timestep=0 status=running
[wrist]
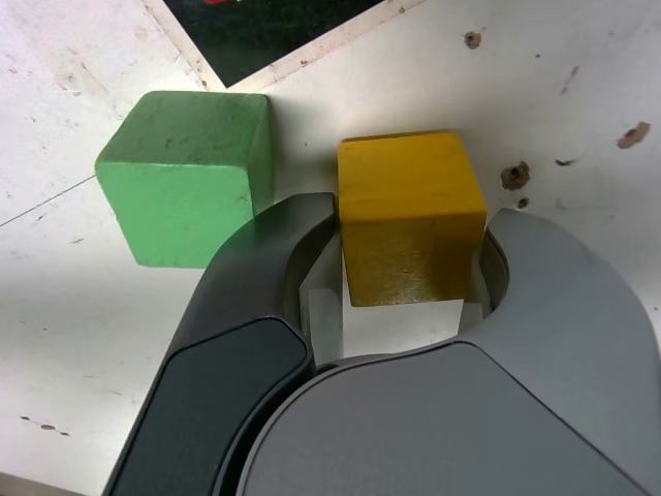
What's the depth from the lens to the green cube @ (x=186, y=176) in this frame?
10.3 cm or so.
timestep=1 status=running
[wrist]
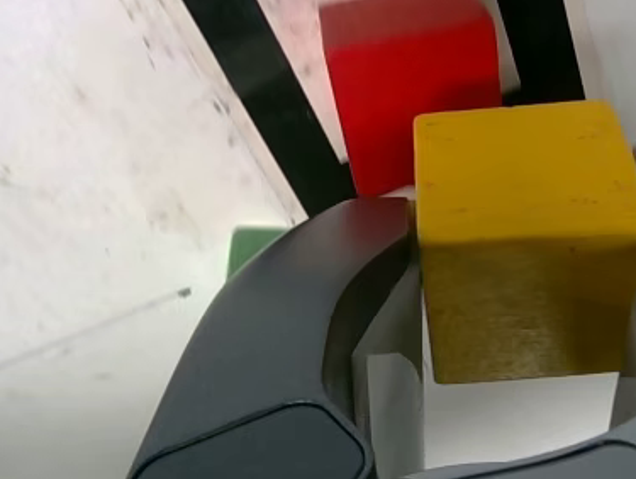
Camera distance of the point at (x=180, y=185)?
21.6 cm, roughly.
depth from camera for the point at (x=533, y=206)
10.4 cm, roughly.
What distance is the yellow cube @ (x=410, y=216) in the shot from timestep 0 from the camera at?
10.2 cm or so.
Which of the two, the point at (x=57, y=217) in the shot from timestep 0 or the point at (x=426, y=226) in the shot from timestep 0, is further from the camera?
That would be the point at (x=57, y=217) in the shot from timestep 0.
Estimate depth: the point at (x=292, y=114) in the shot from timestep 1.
20.4 cm.
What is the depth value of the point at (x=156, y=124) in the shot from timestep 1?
It's about 20.5 cm away.
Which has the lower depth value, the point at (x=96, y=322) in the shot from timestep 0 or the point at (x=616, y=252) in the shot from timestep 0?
The point at (x=616, y=252) in the shot from timestep 0 is nearer.
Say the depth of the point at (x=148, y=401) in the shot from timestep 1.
26.8 cm, roughly.
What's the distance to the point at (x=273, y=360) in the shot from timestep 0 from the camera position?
Roughly 6.8 cm.
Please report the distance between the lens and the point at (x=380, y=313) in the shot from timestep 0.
It's 21.0 cm away.
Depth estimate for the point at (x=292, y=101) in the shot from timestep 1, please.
The depth is 20.2 cm.
